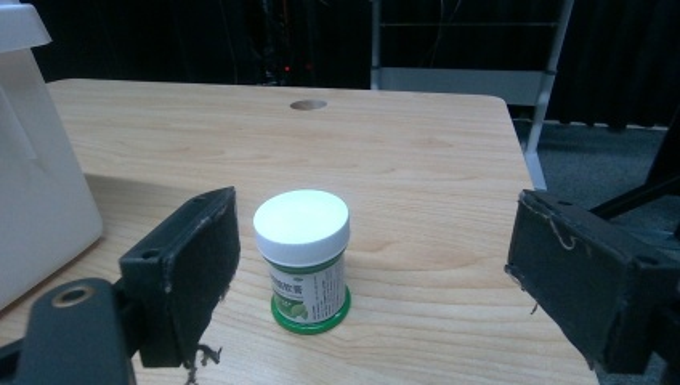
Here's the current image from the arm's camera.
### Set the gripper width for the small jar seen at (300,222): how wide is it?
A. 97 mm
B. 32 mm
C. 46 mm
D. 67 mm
B

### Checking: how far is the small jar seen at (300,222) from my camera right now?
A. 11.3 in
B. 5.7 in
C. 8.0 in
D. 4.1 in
B

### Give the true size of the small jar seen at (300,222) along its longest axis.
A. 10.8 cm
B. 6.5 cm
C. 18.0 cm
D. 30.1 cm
B

